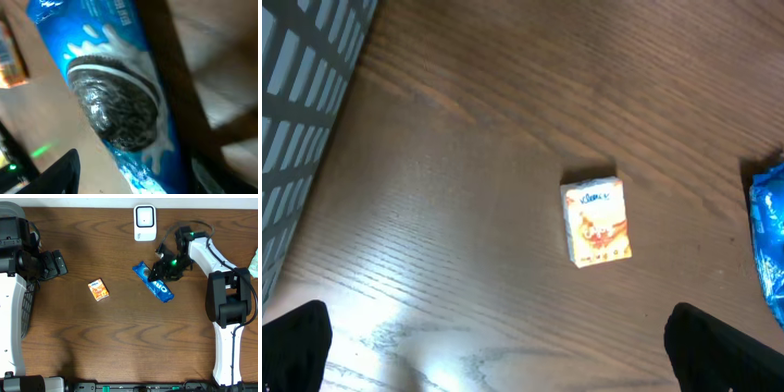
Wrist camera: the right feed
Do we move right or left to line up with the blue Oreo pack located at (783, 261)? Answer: right
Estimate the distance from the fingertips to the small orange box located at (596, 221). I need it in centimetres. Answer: about 23.7 cm
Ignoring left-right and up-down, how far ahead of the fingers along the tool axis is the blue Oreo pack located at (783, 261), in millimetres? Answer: about 218 mm
